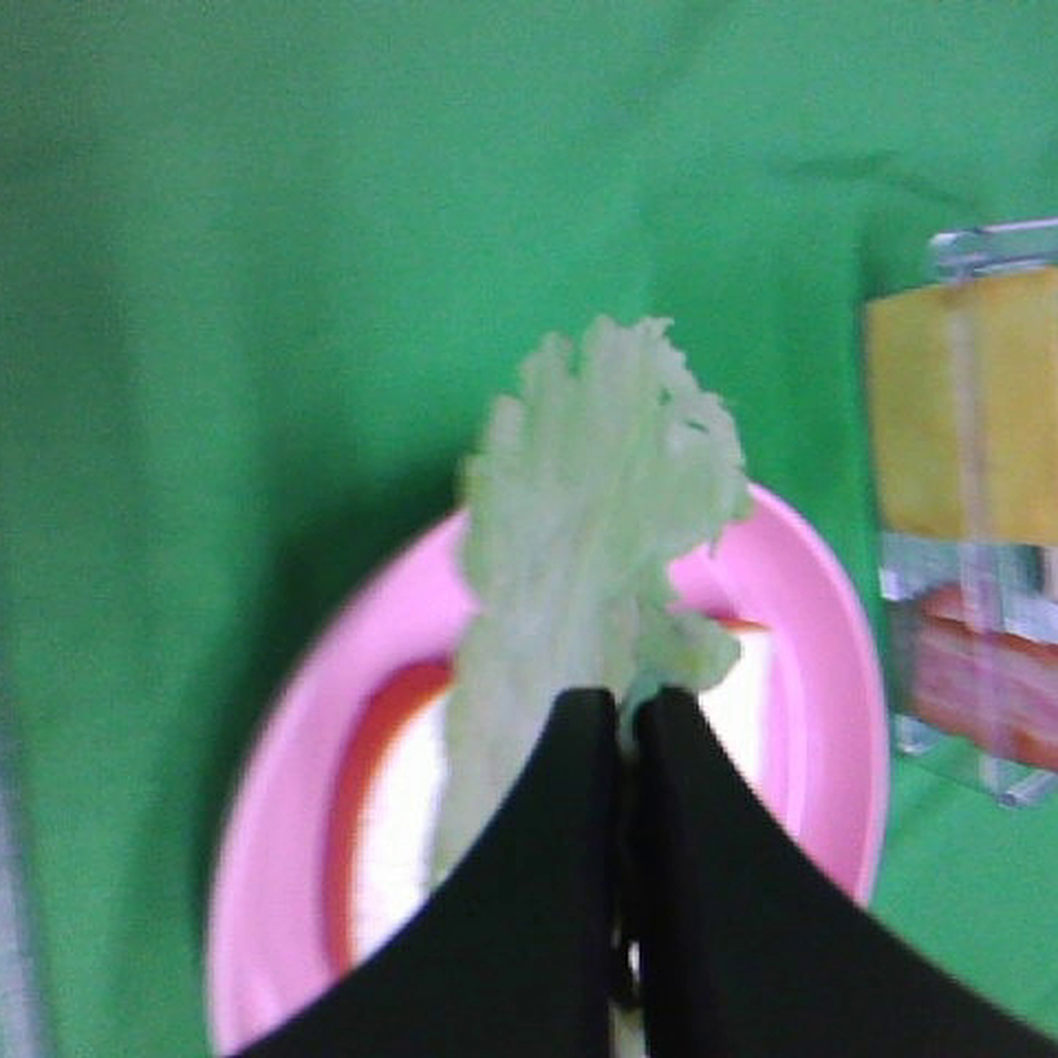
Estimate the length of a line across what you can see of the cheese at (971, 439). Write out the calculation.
Real size: about 8.1 cm
Edges: (965, 282), (976, 535)
Size in pixels = sqrt((976 - 965)^2 + (535 - 282)^2) = 253 px
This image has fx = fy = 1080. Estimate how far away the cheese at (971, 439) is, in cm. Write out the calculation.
Depth = focal length * real size / size in pixels = 1080 * 8.1 / 253 = 34.6 cm
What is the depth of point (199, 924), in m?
0.25
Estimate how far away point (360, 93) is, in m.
0.27
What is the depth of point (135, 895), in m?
0.24
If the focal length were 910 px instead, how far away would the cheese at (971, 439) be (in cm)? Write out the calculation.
Depth = focal length * real size / size in pixels = 910 * 8.1 / 253 = 29.1 cm
